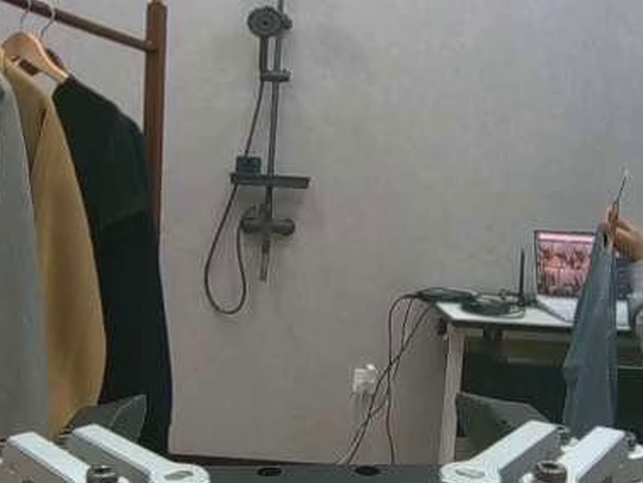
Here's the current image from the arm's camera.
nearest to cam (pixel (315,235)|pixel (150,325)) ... pixel (150,325)
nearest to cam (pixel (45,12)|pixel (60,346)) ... pixel (60,346)
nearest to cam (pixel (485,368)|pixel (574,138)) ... pixel (485,368)
